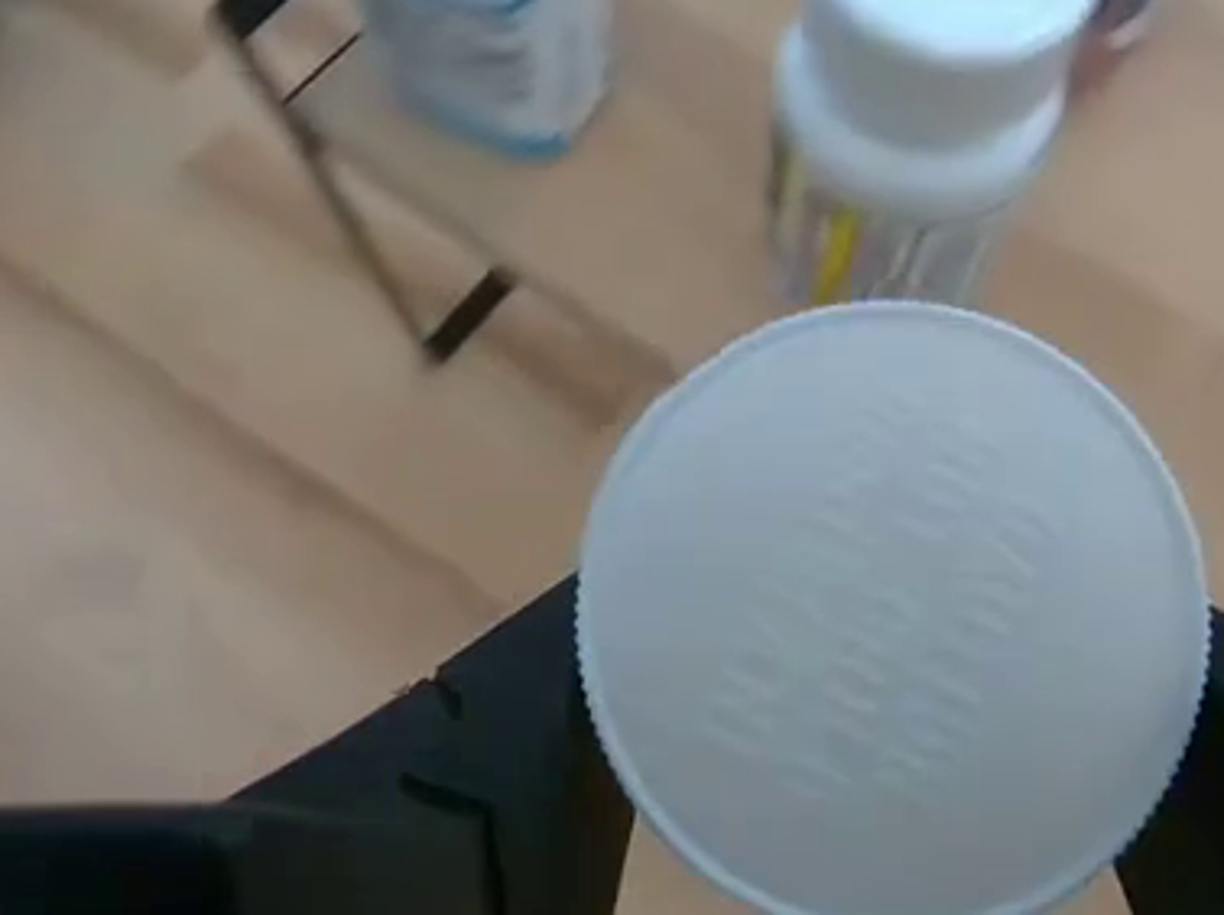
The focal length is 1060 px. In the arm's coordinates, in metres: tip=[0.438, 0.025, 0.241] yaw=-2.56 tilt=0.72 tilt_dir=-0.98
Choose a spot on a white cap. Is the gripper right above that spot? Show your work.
White cap: pixel (891, 579)
Where the gripper would land: (864, 581)
Error right in the image ≈ -0.001 m
Error up in the image ≈ -0.007 m
Image right, in the arm's axes = (cos(yaw), sin(yaw)) = (cos(-2.56), sin(-2.56)) = (-0.836, -0.549)
Image up, in the arm's axes = (-sin(yaw), cos(yaw)) = (0.549, -0.836)
Move = error right × image right + error up × image up = -0.001 × (-0.836, -0.549) + (-0.007) × (0.549, -0.836) = (-0.003, 0.006) m
New position = tip + move = (0.438, 0.025) + (-0.003, 0.006) = (0.435, 0.031) m
Distance to move = √((-0.003)² + 0.006²) = 0.007 m
Lined up (within 0.02 m)? 0.007 < 0.02, so yes
